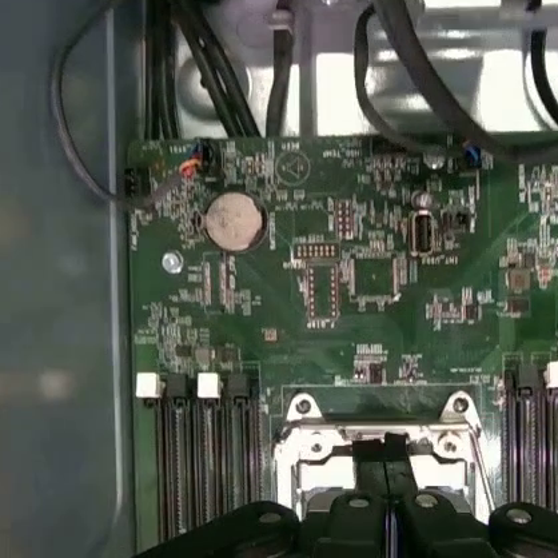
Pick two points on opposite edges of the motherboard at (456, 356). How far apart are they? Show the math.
True span ≈ 12.4 cm
Opposite edges: (452, 141), (460, 494)
Apparent span = √((460 − 452)² + (494 − 141)²) = 353 px
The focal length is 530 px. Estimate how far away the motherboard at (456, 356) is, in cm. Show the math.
Distance = focal length × true span / apparent span = 530 × 12.4 / 353 = 18.6 cm
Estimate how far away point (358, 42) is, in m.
0.200
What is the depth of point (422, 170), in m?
0.188
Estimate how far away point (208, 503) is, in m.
0.189
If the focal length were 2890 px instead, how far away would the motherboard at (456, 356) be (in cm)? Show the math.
Distance = focal length × true span / apparent span = 2890 × 12.4 / 353 = 101.5 cm
